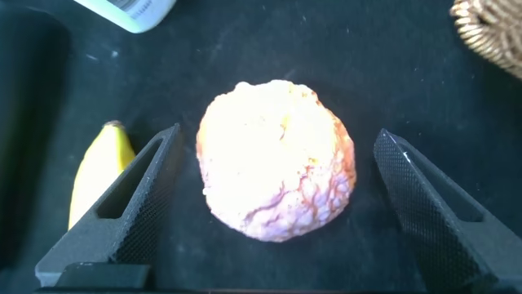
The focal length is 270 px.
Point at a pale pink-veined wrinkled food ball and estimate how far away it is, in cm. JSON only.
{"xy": [277, 171], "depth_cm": 9.6}
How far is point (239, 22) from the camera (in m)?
0.14
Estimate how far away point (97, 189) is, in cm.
13.6
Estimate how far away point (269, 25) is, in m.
0.14
